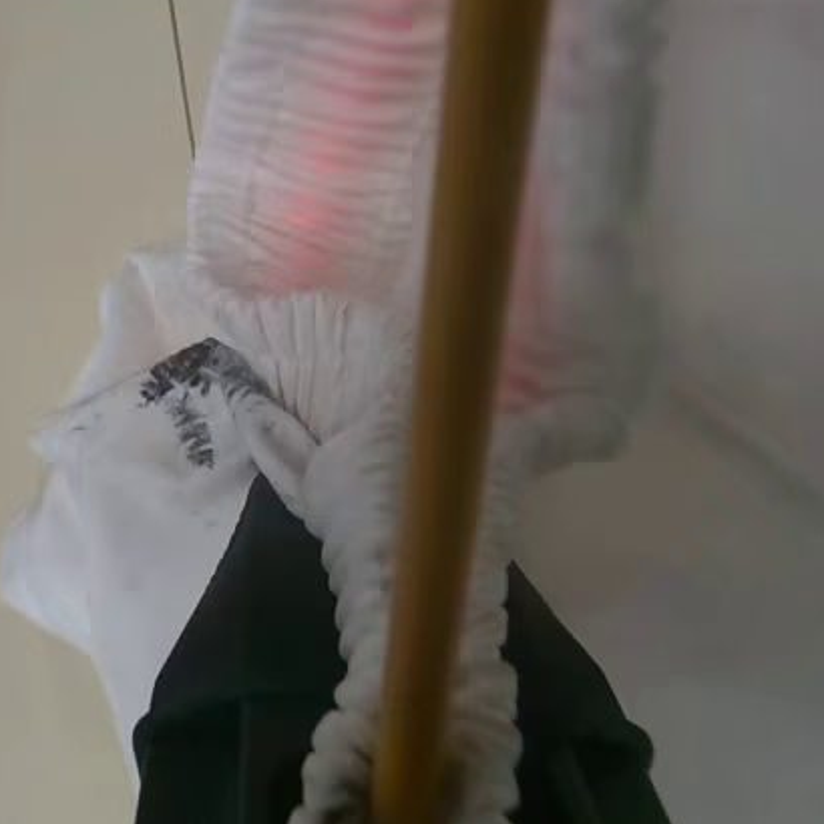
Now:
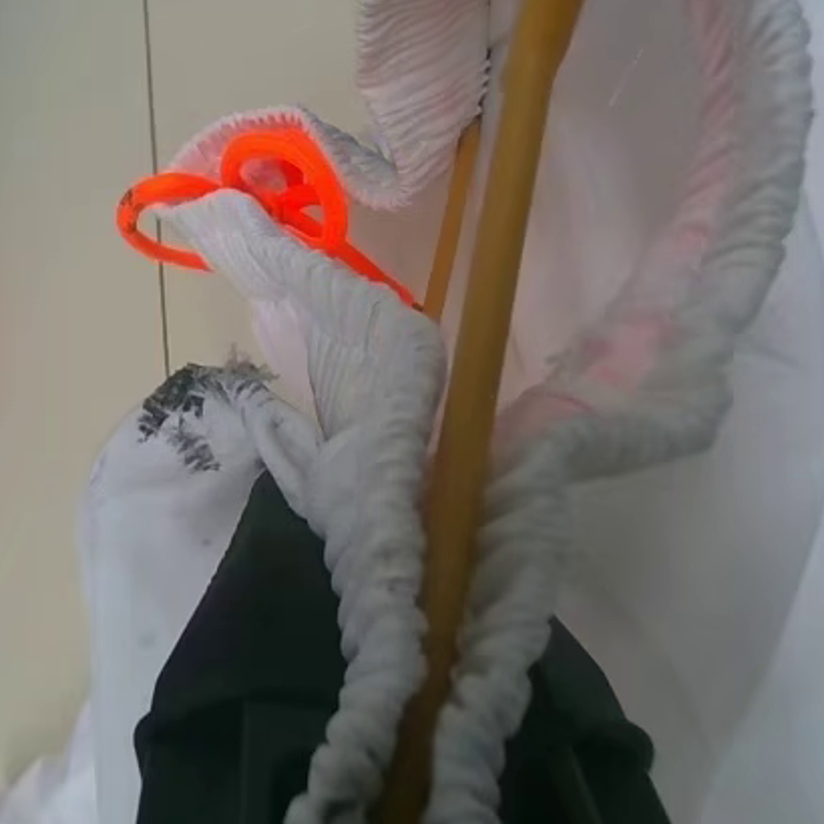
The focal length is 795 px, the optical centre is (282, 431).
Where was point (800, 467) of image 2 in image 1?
out of view
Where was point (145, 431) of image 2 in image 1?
moved
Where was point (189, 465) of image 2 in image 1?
moved
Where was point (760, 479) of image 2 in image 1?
out of view
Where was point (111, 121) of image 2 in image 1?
out of view
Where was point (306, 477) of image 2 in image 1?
moved
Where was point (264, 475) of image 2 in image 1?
on the gripper
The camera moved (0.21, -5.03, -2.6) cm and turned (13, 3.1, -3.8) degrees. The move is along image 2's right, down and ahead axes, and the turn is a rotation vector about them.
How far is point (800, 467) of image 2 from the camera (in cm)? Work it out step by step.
Match in image 1: out of view, so can't triangulate
Estimated depth ≈ 17.9 cm
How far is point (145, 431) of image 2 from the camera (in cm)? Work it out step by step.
Match in image 1: it moved, so can't triangulate
Estimated depth ≈ 11.1 cm
